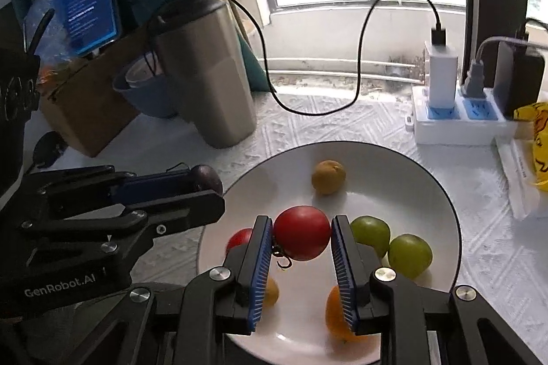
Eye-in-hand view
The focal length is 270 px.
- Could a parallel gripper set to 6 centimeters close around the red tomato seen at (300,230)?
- yes
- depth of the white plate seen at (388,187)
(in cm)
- I'd estimate 20.1 centimeters.
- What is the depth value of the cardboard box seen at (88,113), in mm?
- Estimated at 326 millimeters.
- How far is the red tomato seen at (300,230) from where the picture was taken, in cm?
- Somewhere near 11.5 centimeters.
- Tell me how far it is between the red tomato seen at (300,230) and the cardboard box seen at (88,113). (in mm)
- Looks like 405 millimeters.
